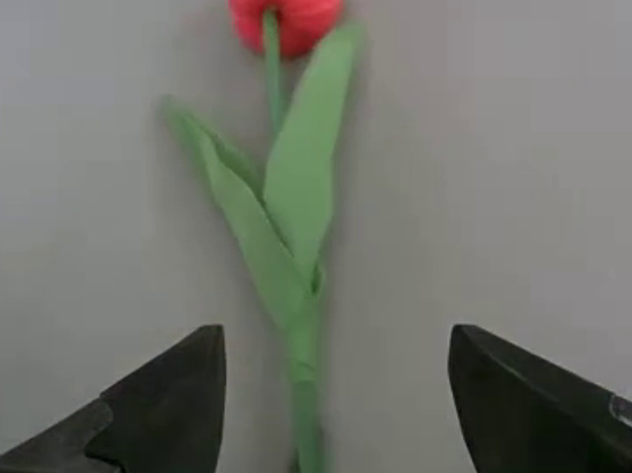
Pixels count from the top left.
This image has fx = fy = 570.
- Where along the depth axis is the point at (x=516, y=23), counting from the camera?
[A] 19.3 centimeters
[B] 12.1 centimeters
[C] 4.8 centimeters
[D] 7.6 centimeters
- A
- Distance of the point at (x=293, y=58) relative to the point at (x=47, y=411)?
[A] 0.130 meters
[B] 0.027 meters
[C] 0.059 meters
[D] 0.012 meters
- A
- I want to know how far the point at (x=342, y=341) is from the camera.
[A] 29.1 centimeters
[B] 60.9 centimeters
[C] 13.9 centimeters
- C
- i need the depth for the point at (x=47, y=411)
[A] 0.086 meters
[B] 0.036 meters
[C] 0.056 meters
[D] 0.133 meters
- D
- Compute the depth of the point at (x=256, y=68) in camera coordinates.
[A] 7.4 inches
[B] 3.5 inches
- A
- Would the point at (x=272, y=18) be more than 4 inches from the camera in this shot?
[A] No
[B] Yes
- B
